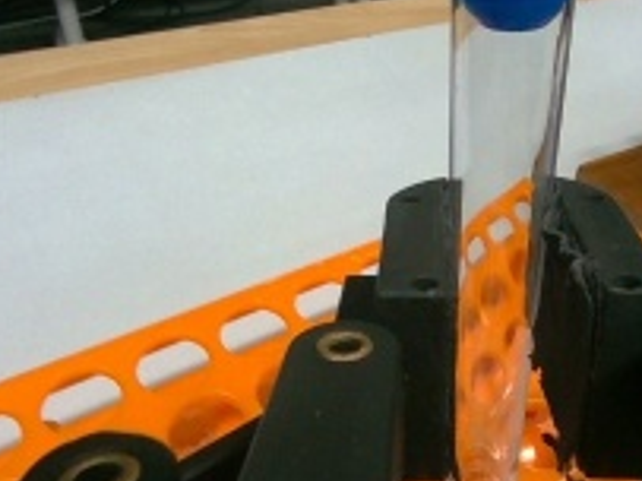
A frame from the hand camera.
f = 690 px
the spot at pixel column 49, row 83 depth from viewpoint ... 43.7 centimeters.
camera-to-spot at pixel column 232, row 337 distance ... 21.0 centimeters.
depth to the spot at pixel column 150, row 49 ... 47.6 centimeters.
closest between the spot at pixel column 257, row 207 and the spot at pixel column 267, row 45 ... The spot at pixel column 257, row 207.
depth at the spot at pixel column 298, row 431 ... 6.2 centimeters.
